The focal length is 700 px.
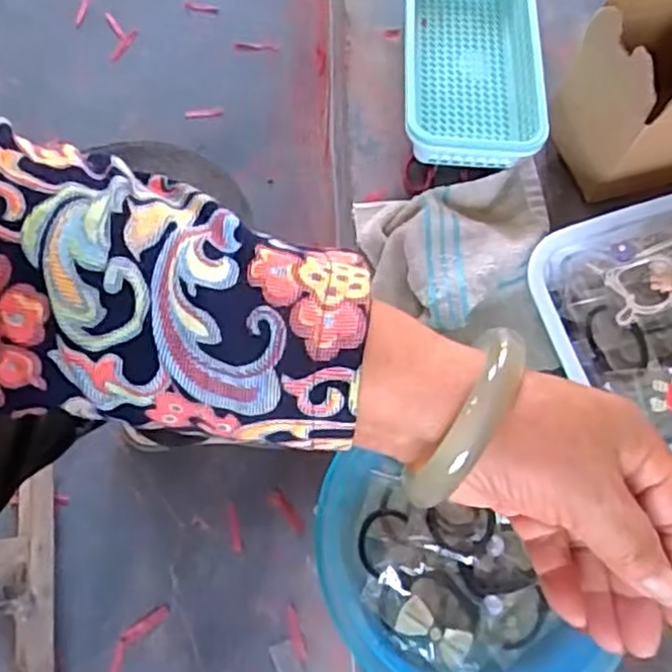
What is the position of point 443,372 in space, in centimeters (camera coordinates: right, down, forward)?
(3.8, 1.2, 25.5)

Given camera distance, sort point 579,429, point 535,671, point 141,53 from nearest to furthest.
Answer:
point 579,429, point 535,671, point 141,53

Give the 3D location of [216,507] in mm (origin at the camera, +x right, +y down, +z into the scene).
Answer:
(-130, 180, 759)

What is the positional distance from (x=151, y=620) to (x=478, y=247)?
49.2 cm

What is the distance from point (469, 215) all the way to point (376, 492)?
0.27 metres

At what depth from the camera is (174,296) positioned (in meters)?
0.26

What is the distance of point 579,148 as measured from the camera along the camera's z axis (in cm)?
63.8

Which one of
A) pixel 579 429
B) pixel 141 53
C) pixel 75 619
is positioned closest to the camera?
pixel 579 429

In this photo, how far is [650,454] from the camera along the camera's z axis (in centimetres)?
26.9

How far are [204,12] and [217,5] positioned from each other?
0.066 ft

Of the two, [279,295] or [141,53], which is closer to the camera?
[279,295]

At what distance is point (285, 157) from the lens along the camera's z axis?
0.92 metres

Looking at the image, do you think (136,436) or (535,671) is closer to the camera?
(535,671)

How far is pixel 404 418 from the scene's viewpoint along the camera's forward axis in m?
0.26

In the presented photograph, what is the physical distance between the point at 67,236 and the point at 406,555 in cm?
39.3

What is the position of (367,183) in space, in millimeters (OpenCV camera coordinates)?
(30, -152, 679)

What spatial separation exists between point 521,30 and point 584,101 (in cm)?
15.6

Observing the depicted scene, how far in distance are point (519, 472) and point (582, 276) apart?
389 mm

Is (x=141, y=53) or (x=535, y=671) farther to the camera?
(x=141, y=53)

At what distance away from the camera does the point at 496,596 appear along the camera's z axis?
1.742ft

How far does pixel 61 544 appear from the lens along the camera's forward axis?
732mm

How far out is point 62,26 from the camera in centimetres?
96.3

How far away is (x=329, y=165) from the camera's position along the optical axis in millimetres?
892
